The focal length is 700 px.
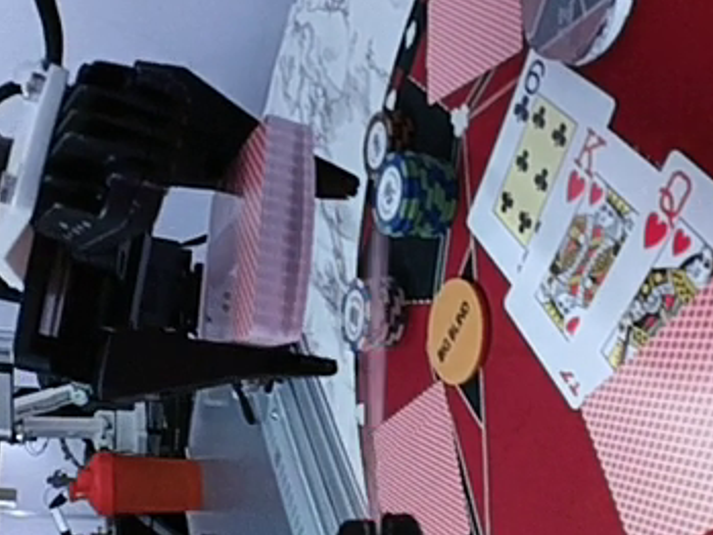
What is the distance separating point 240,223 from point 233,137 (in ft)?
0.114

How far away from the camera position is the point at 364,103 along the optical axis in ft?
1.512

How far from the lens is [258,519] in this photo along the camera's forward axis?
0.628m

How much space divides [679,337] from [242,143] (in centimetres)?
15.2

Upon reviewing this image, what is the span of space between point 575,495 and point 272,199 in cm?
15.0

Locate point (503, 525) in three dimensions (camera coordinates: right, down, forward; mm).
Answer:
(60, 108, 275)

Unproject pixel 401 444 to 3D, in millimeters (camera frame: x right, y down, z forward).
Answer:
(23, 94, 367)

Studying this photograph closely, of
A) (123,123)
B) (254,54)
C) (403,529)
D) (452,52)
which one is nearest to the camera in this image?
(403,529)

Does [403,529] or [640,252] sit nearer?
[403,529]

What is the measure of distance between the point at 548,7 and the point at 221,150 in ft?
0.456

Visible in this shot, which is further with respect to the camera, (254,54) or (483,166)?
(254,54)

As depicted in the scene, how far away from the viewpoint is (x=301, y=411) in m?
0.535

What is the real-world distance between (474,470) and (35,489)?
392.0cm

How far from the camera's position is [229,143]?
8.98 inches

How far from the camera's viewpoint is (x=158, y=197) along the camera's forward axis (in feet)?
0.455

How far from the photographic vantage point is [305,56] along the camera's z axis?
0.601 metres

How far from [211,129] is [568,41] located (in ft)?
0.440

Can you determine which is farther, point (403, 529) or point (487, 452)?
point (487, 452)

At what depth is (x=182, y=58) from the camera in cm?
74.4

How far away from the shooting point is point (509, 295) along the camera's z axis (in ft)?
0.940

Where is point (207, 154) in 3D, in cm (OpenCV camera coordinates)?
(-5.0, -3.8, 23.2)

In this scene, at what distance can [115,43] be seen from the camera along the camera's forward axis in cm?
71.5

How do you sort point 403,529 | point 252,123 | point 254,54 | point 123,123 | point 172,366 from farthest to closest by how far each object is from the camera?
1. point 254,54
2. point 252,123
3. point 172,366
4. point 123,123
5. point 403,529
